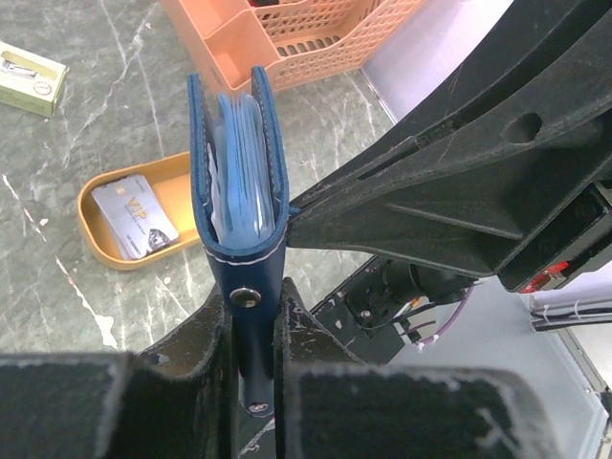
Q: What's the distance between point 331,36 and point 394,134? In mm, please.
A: About 696 mm.
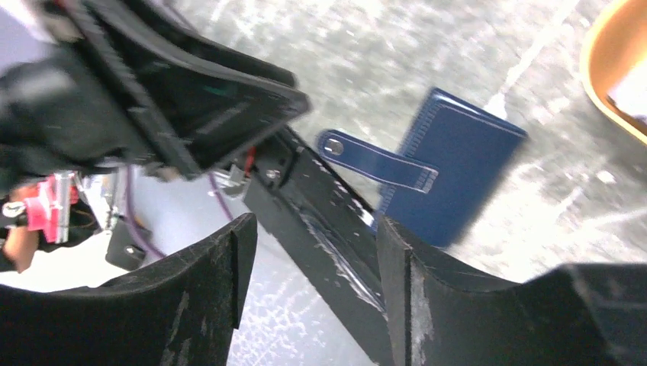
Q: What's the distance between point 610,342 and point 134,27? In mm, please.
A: About 180 mm.
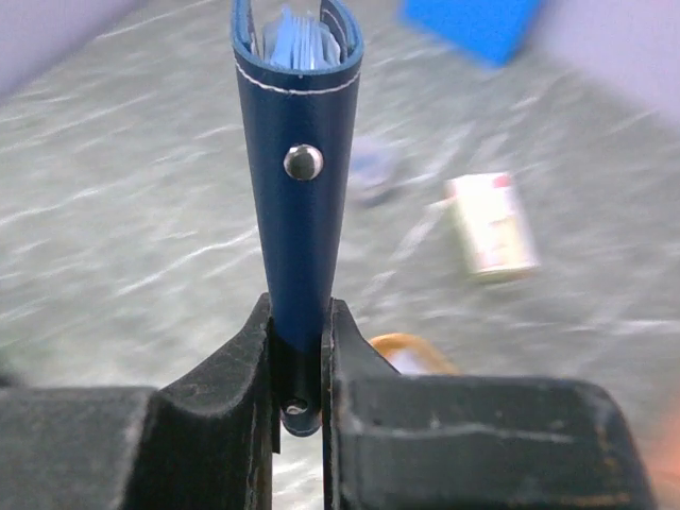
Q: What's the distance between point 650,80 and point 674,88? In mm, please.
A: About 27 mm.
